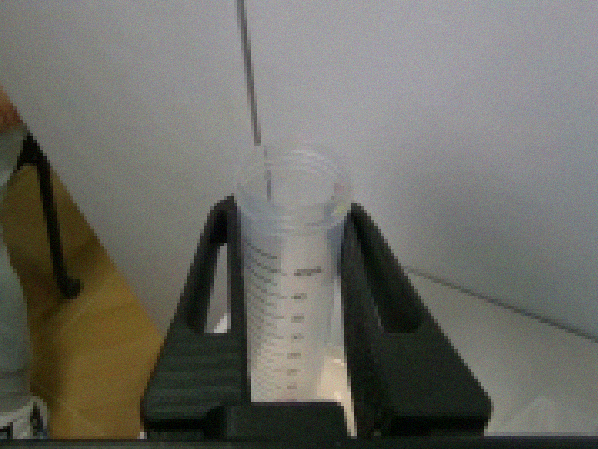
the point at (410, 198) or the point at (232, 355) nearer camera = The point at (232, 355)
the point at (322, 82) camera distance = 27.4 cm
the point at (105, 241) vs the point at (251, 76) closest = The point at (251, 76)
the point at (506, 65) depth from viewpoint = 21.9 cm
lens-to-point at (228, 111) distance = 33.3 cm
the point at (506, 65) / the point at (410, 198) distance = 11.5 cm
